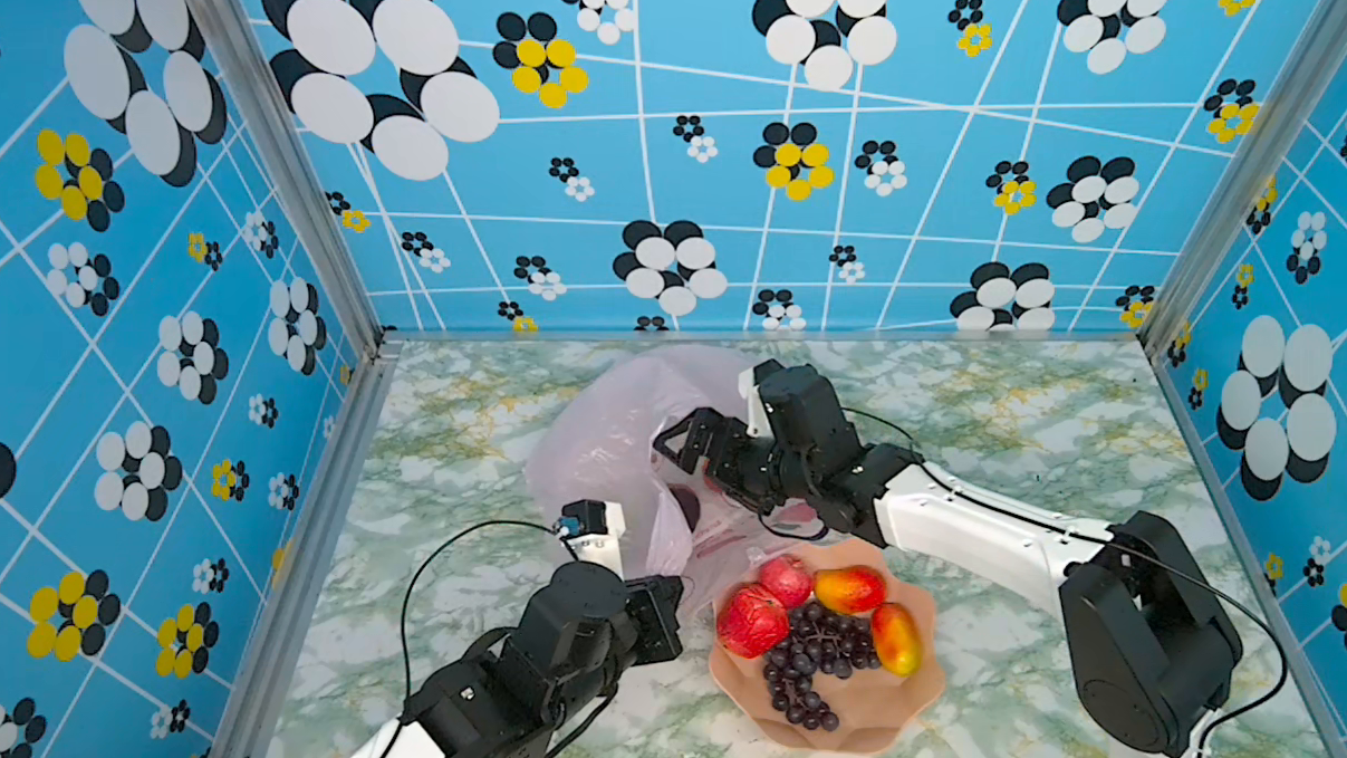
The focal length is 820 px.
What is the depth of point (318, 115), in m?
0.989
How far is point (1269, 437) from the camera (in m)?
1.024
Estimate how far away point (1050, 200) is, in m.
1.094
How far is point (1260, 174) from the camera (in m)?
1.008
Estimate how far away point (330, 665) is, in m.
0.908
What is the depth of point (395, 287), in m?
1.204
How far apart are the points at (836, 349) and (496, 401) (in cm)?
49.9
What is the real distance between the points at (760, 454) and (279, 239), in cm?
68.9
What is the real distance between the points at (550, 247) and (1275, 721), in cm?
103.5
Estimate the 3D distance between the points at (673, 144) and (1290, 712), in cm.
94.4
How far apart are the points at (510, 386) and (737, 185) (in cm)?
42.6
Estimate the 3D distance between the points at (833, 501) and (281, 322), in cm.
77.0
